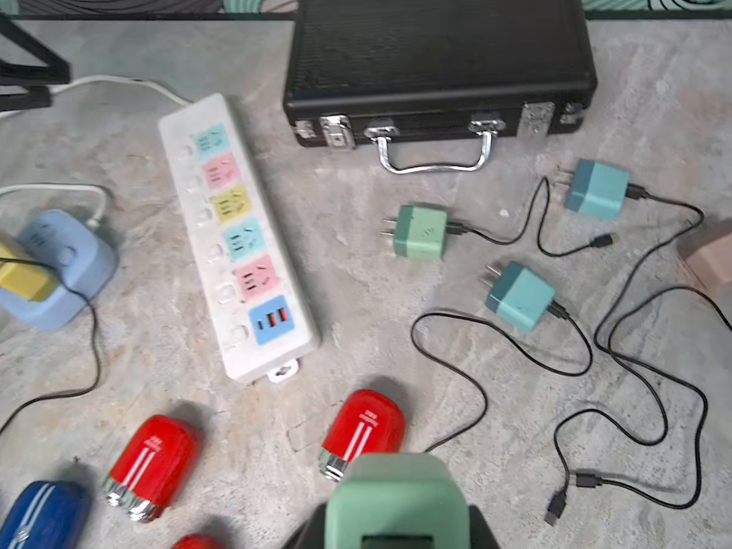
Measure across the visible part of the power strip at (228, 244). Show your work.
Real size ~ 8.2 cm
Edge pixels: (194, 257), (276, 226)
Apparent size = sqrt((276 - 194)**2 + (257 - 226)**2) = 88 px
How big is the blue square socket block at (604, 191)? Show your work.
Real size ~ 4.8 cm
Edge pixels: (572, 182), (624, 198)
Apparent size = sqrt((624 - 572)**2 + (198 - 182)**2) = 54 px
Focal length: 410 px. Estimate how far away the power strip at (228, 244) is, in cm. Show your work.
Distance from the camera = focal length * real size / apparent size = 410 * 8.2 / 88 = 38.2 cm
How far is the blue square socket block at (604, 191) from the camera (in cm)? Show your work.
Distance from the camera = focal length * real size / apparent size = 410 * 4.8 / 54 = 36.4 cm
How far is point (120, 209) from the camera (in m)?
0.45
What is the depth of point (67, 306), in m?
0.40
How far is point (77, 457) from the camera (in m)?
0.36
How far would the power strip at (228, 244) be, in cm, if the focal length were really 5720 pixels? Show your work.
Distance from the camera = focal length * real size / apparent size = 5720 * 8.2 / 88 = 533.0 cm
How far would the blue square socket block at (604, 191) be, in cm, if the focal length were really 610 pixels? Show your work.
Distance from the camera = focal length * real size / apparent size = 610 * 4.8 / 54 = 54.2 cm
